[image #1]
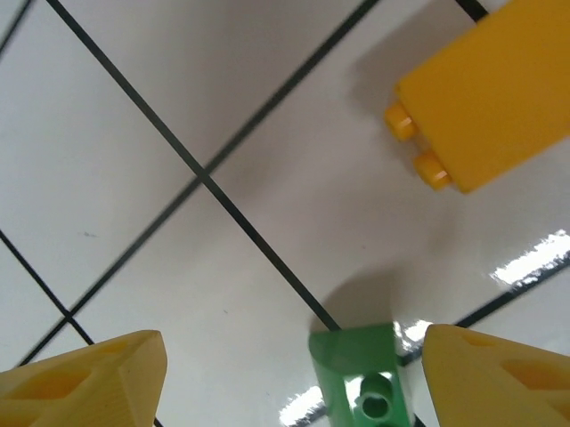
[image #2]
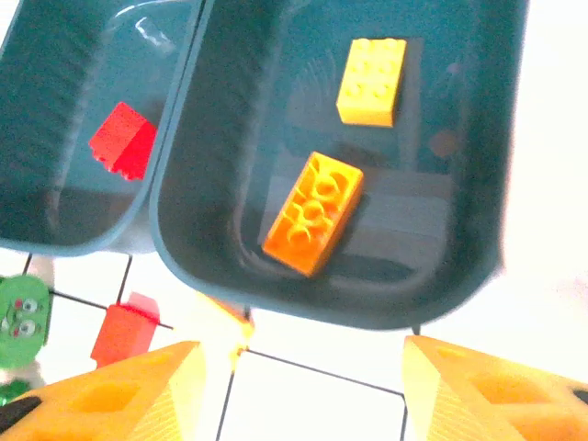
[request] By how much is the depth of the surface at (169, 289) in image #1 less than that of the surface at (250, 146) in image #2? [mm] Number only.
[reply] 101
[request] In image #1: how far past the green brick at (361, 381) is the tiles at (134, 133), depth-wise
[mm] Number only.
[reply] 32
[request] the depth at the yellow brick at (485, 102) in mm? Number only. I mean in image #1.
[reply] 79
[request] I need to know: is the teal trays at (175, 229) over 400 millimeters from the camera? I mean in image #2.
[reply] No
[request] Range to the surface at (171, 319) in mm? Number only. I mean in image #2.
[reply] 239
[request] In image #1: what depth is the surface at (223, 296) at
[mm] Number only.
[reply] 140
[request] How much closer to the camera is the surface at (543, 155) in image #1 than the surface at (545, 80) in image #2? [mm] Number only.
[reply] 94
